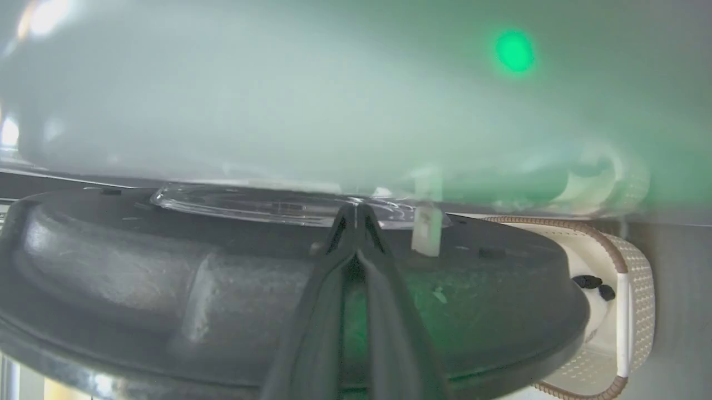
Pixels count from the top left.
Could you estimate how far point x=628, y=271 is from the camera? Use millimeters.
approx. 293 mm
